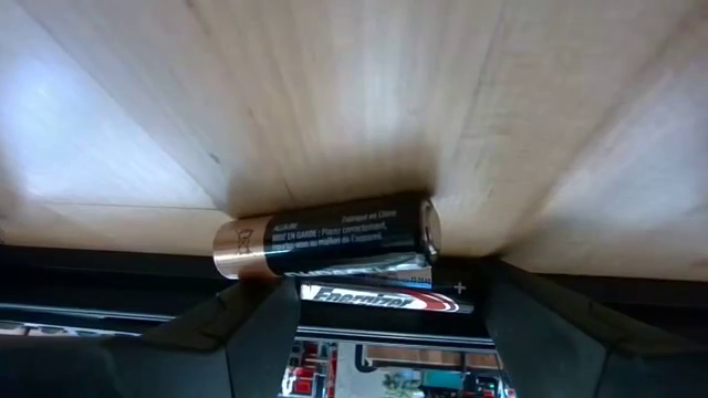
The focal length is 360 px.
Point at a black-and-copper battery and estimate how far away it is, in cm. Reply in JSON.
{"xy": [372, 236], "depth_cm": 6.5}
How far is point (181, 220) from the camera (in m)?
0.084
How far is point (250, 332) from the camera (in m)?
0.065
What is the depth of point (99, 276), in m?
0.116
